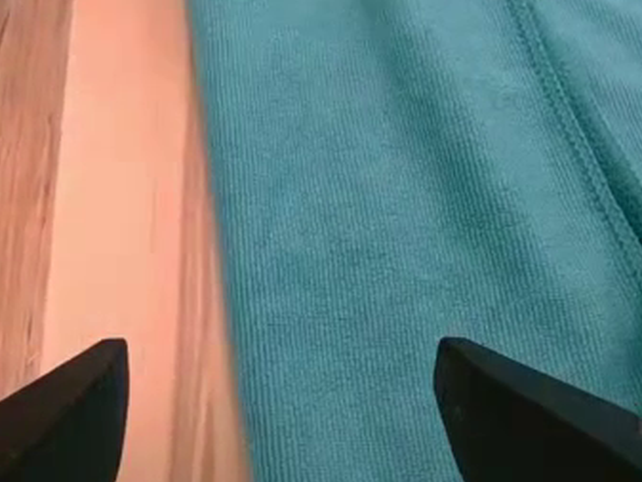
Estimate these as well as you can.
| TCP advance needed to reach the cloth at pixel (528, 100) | 8.7 centimetres |
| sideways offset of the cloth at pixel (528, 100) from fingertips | Right by 7.5 centimetres |
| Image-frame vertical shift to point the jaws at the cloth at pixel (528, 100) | Up |
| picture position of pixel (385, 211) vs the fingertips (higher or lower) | Higher |
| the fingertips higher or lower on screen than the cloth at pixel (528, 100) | Lower |
